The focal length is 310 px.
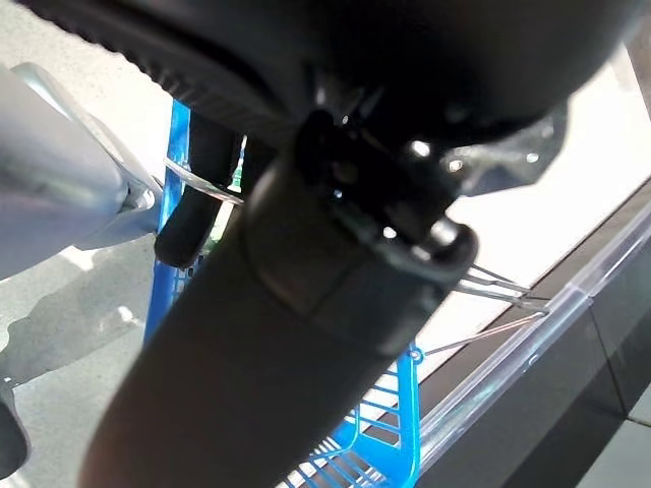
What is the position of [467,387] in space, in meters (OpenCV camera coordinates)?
(0.229, 0.210, 0.498)

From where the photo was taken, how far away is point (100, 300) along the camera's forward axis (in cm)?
39.4

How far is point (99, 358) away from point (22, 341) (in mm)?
86

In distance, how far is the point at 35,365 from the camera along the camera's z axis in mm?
368

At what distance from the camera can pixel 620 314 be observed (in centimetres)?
59.3

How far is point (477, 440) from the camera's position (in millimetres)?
453

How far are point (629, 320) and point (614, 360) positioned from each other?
0.292 ft

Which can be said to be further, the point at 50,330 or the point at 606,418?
the point at 606,418

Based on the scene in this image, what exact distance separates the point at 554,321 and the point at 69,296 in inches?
29.54

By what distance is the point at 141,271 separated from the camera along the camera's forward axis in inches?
16.25

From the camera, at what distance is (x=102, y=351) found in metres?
0.392

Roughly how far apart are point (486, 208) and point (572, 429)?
43.0 centimetres

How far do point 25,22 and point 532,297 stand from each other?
94.9 centimetres

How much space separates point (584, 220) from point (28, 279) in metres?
1.045

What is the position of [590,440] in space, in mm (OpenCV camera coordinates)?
(492, 339, 558)

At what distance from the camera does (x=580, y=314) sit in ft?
1.782

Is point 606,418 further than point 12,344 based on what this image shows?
Yes

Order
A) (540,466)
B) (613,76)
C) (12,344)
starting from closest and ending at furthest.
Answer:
(12,344) < (540,466) < (613,76)

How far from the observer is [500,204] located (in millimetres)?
629

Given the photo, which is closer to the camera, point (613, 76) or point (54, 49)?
point (54, 49)

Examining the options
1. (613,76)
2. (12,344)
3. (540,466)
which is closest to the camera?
(12,344)

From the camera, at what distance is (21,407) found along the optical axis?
36.2 cm

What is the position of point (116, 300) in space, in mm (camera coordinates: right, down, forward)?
(-275, 54, 400)
